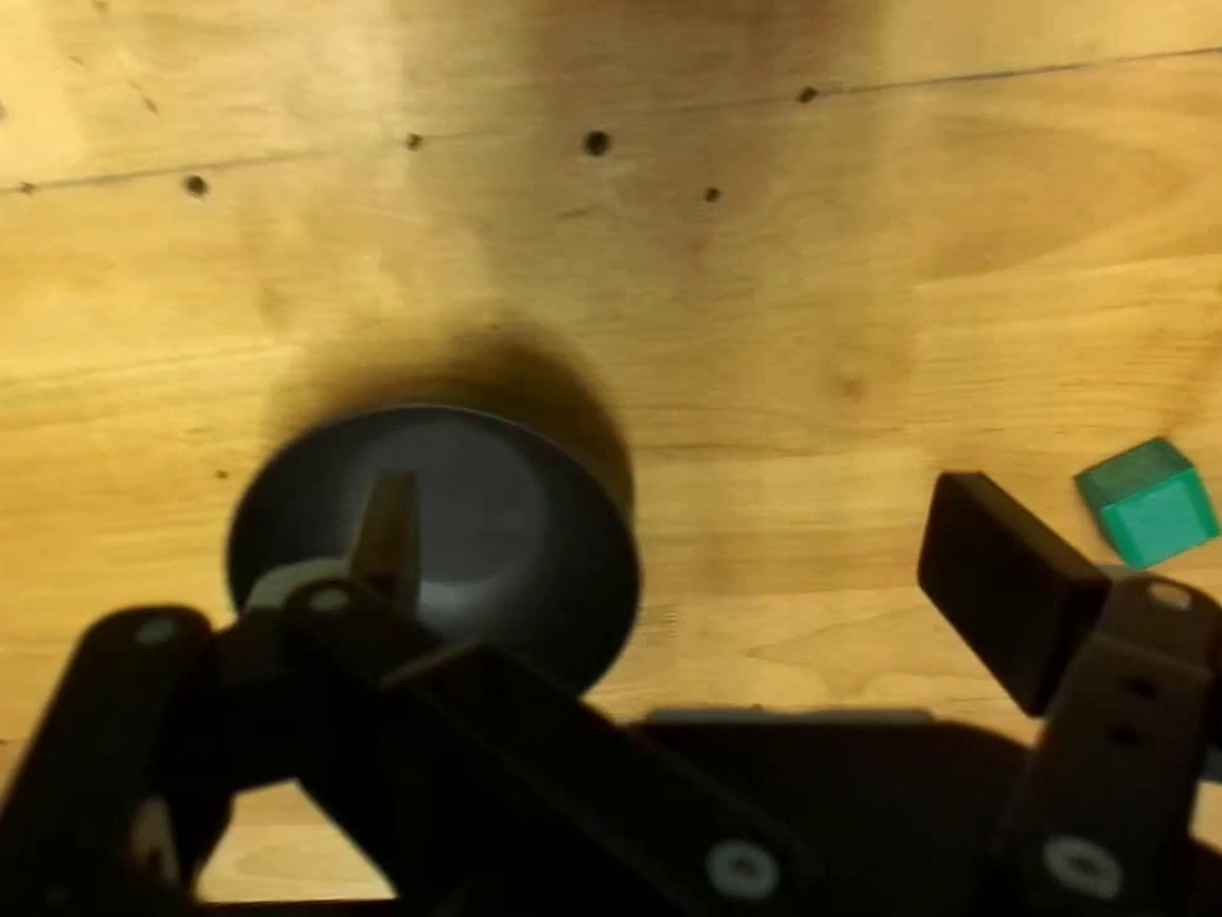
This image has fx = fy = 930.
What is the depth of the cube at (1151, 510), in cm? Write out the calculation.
Real size ≈ 5.1 cm
Edge pixels: (1124, 451), (1172, 556)
Size in pixels = √((1172 − 1124)² + (556 − 451)²) = 115 px
Depth = focal length × real size / size in pixels = 930 × 5.1 / 115 = 41.2 cm
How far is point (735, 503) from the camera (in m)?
0.426
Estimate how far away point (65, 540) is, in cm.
46.9
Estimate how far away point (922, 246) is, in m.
0.372
